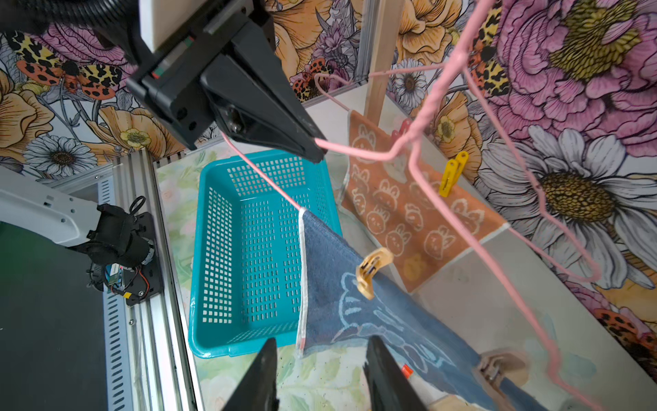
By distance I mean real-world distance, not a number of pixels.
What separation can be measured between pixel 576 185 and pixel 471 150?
0.201 m

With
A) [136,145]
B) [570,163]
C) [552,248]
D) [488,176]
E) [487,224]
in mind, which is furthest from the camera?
[136,145]

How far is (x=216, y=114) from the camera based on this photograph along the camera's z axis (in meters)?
0.163

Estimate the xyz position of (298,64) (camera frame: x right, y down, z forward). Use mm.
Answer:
(-69, -403, 662)

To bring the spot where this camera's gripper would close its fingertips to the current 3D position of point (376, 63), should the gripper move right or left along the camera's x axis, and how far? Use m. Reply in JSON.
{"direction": "right", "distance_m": 0.071}

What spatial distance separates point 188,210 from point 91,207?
18.2 cm

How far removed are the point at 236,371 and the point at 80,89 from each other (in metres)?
0.634

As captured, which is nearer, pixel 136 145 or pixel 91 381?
pixel 91 381

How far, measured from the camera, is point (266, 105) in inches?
5.43

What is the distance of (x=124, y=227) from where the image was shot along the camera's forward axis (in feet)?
1.421

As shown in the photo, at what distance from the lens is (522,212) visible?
0.501 metres

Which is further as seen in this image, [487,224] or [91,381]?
[91,381]

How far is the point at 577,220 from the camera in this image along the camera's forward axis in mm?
410

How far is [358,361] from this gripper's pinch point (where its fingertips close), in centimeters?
37.9

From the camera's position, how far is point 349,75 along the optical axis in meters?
0.766

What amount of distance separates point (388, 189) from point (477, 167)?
1.009 ft

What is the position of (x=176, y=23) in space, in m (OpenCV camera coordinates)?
(-0.081, -0.099, 0.127)

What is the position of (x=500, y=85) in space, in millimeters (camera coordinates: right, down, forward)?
(338, -229, 437)

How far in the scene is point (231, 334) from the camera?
415mm

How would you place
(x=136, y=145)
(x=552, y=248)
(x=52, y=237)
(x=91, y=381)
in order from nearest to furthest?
(x=52, y=237), (x=91, y=381), (x=552, y=248), (x=136, y=145)

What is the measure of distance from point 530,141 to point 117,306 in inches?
34.06

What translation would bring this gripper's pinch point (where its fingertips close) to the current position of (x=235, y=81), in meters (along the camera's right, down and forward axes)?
(-0.050, -0.122, 0.036)

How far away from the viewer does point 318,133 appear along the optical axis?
152 mm

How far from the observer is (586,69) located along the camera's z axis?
1.077 ft

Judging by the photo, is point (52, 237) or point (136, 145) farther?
point (136, 145)

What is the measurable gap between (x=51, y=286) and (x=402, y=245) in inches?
29.29

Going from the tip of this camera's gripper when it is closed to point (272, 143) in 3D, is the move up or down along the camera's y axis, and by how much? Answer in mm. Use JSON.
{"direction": "up", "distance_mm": 101}
